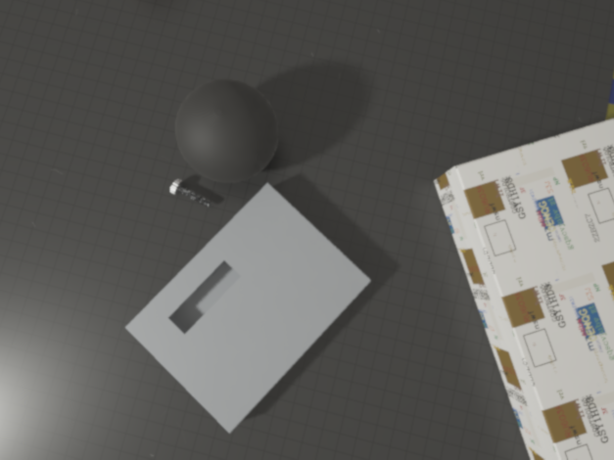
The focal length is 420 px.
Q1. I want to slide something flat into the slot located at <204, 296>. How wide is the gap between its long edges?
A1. approx. 0.5 in

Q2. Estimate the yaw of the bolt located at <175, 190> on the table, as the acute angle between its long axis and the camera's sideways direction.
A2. approx. 29 degrees

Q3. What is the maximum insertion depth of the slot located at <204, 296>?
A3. approx. 0.4 in

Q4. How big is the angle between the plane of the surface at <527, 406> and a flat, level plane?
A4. approx. 90 degrees

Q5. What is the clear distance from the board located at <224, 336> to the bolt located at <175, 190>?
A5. approx. 0.7 in

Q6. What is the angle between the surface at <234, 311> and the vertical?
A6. approx. 90 degrees

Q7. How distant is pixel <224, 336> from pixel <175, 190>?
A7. approx. 3.6 in

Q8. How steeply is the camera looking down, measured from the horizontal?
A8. approx. 84 degrees

